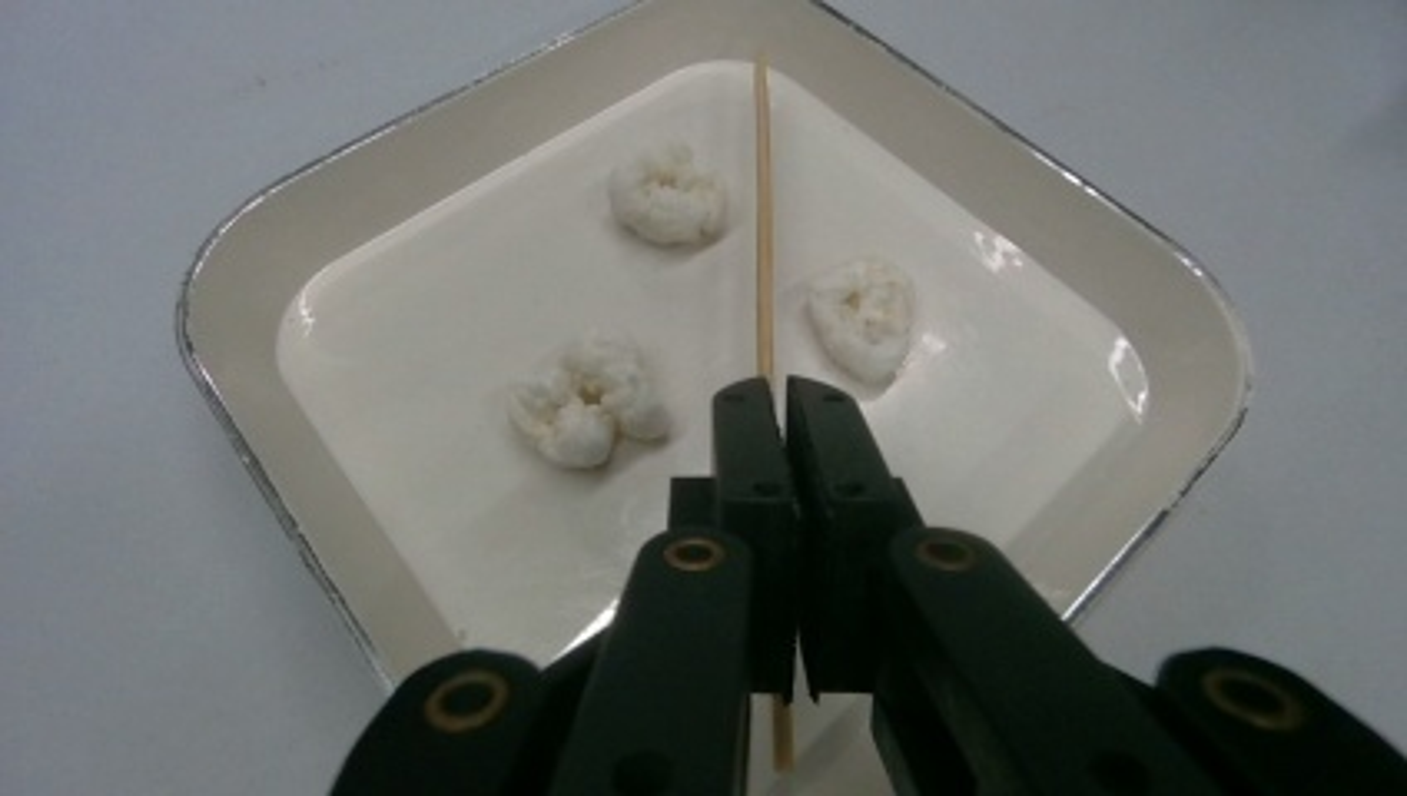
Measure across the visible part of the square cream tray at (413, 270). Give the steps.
True size ≈ 17.9 cm
Edge pixels: (194, 370), (1208, 276)
Size in the image = √((1208 - 194)² + (370 - 276)²) = 1018 px
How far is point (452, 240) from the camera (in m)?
0.15
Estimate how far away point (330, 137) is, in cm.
17.0
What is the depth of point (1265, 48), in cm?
19.3
